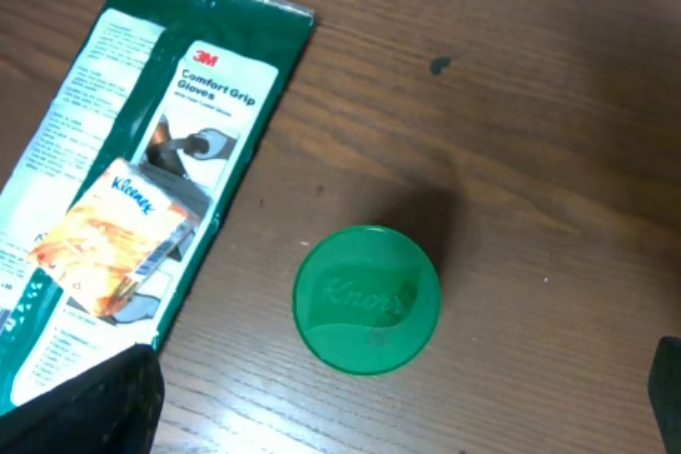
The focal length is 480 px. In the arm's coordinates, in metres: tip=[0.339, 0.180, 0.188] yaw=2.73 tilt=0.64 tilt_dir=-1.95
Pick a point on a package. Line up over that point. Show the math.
Package: pixel (186, 60)
Going straight down, the gripper lands at: (404, 346)
Gap right in the picture: about -0.142 m
Gap up in the picture: about 0.169 m
Picture right, in the arm's axes = (cos(yaw), sin(yaw)) = (cos(2.73), sin(2.73)) = (-0.916, 0.400)
Picture up, in the arm's axes = (-sin(yaw), cos(yaw)) = (-0.400, -0.916)
Move = gap right * picture right + gap up * picture up = -0.142 * (-0.916, 0.400) + 0.169 * (-0.400, -0.916) = (0.062, -0.212) m
Target = tip + move = (0.339, 0.180) + (0.062, -0.212) = (0.401, -0.032) m
Distance to move = sqrt(0.062^2 + (-0.212)^2) = 0.221 m
Already lined up (within 0.02 m)? 0.221 >= 0.02, so no
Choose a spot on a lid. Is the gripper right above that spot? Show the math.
Lid: pixel (367, 290)
Going straight down, the gripper lands at: (404, 346)
Gap right in the picture: about -0.017 m
Gap up in the picture: about 0.023 m
Picture right, in the arm's axes = (cos(yaw), sin(yaw)) = (cos(2.73), sin(2.73)) = (-0.916, 0.400)
Picture up, in the arm's axes = (-sin(yaw), cos(yaw)) = (-0.400, -0.916)
Move = gap right * picture right + gap up * picture up = -0.017 * (-0.916, 0.400) + 0.023 * (-0.400, -0.916) = (0.006, -0.028) m
Target = tip + move = (0.339, 0.180) + (0.006, -0.028) = (0.345, 0.152) m
Distance to move = sqrt(0.006^2 + (-0.028)^2) = 0.029 m
Lined up (within 0.02 m)? 0.029 >= 0.02, so no
